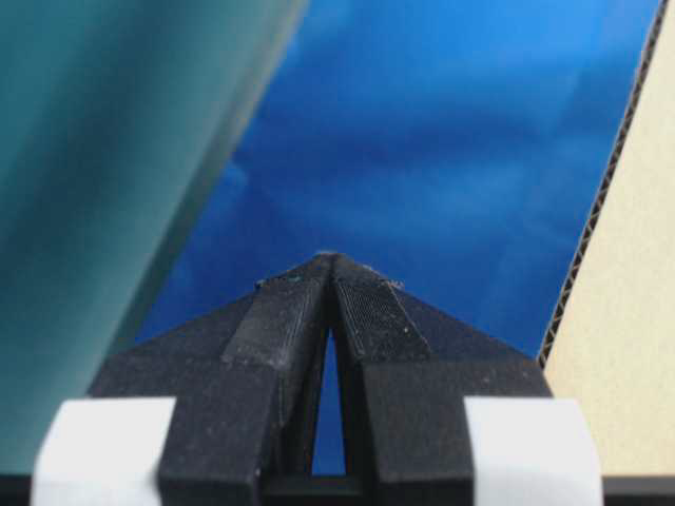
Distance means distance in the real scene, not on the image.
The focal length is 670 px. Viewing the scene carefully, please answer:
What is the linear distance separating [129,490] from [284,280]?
6.5 centimetres

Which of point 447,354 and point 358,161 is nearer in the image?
point 447,354

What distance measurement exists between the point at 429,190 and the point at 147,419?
312mm

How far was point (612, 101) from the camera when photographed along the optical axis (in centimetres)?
36.7

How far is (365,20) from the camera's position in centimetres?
37.8

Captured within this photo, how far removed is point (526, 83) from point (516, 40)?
0.083 feet

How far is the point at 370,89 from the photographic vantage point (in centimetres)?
37.7

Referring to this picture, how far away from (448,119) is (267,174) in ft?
0.347

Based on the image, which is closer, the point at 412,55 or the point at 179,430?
the point at 179,430

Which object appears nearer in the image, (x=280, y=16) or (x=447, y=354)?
(x=447, y=354)

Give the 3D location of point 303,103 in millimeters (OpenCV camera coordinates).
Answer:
(-12, -82, 379)

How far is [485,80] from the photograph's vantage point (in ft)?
1.228

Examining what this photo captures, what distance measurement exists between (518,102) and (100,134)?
22.5 cm

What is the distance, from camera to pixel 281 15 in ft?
1.227

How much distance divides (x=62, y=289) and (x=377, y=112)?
0.635 ft

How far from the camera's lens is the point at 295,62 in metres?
0.381

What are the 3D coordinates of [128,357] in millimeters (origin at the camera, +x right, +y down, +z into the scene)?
(-24, 13, 80)

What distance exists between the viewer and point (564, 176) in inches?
14.35

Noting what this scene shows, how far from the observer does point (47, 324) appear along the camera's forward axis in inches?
13.60

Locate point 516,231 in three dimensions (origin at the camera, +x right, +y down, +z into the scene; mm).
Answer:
(103, -9, 361)

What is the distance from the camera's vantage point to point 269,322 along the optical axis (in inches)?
3.88
